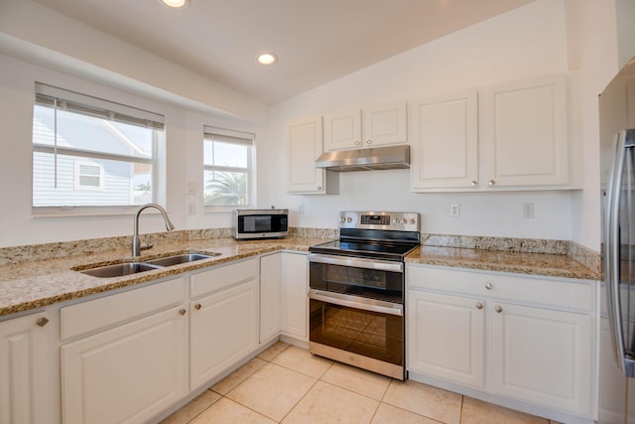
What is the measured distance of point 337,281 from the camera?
216 cm

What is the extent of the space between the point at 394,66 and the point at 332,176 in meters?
1.14

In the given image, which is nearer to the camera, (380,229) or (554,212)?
(554,212)

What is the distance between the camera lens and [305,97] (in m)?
3.07

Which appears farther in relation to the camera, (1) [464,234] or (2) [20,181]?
(1) [464,234]

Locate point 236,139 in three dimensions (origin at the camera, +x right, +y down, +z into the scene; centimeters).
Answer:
(-88, -79, 310)

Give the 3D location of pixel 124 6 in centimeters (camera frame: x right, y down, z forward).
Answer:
(-108, -115, 159)

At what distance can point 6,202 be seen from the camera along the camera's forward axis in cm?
167

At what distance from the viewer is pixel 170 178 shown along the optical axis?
2.56m

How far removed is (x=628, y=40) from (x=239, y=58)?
228 centimetres

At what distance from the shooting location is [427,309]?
1.88 metres

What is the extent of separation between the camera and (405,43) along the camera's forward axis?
2.36 m

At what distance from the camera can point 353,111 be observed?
2.43m

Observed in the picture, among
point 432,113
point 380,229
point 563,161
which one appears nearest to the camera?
point 563,161

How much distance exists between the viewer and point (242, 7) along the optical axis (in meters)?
1.71

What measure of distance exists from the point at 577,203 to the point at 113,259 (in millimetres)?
3027

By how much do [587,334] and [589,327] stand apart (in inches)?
1.5

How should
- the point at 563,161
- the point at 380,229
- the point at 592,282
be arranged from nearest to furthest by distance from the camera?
the point at 592,282, the point at 563,161, the point at 380,229

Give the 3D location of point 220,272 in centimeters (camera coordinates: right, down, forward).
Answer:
(-66, 41, 193)

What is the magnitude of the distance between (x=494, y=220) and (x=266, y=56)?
2211 mm

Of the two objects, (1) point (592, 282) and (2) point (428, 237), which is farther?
(2) point (428, 237)

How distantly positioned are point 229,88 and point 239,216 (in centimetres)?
124

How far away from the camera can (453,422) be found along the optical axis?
63.8 inches
